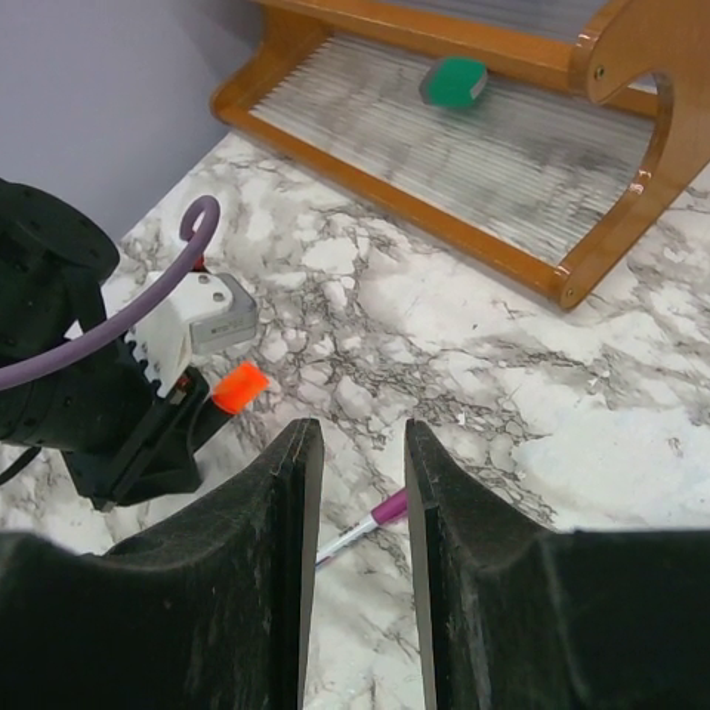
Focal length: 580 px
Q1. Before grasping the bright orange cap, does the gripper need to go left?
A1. yes

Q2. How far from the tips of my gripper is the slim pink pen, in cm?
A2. 22

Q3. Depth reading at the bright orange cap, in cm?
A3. 40

